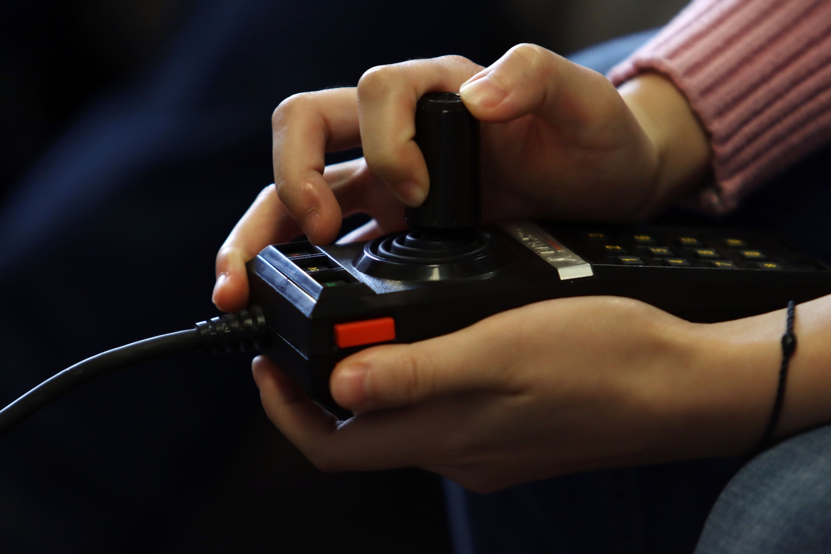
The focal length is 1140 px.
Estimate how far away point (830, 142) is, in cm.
44.8
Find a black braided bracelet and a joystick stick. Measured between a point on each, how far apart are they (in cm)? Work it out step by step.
Black braided bracelet: pixel (783, 378), depth ~ 35.2 cm
Joystick stick: pixel (442, 205), depth ~ 35.2 cm
Difference in the image plane ~ 11.8 cm
Depth difference = 35.2 - 35.2 = 0.0 cm
Straight-line distance = sqrt(difference in the image plane**2 + depth difference**2) = sqrt(11.8**2 + 0.0**2) = 11.8 cm
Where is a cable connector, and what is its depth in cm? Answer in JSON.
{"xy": [232, 331], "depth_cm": 33.9}
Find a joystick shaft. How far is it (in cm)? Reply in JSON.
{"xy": [448, 164], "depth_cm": 34.8}
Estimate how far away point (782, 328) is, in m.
0.361
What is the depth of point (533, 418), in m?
0.340
